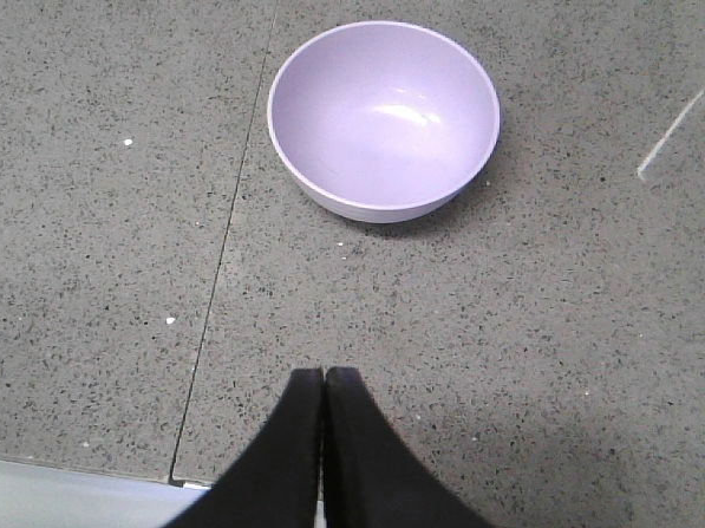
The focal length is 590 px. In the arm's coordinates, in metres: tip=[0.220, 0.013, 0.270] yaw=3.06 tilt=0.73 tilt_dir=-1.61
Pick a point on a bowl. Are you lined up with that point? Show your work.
Bowl: pixel (383, 111)
Where the gripper would land if lowered straight down: (332, 458)
Offset right in the picture ≈ 0.030 m
Offset up in the picture ≈ 0.217 m
Picture right, in the arm's axes = (cos(yaw), sin(yaw)) = (cos(3.06), sin(3.06)) = (-0.997, 0.082)
Picture up, in the arm's axes = (-sin(yaw), cos(yaw)) = (-0.082, -0.997)
Move = offset right · picture right + offset up · picture up = 0.030 · (-0.997, 0.082) + 0.217 · (-0.082, -0.997) = (-0.048, -0.214) m
Goal = tip + move = (0.220, 0.013) + (-0.048, -0.214) = (0.172, -0.201) m
Length of the move = √((-0.048)² + (-0.214)²) = 0.219 m
Lined up (within 0.02 m)? 0.219 ≥ 0.02, so no
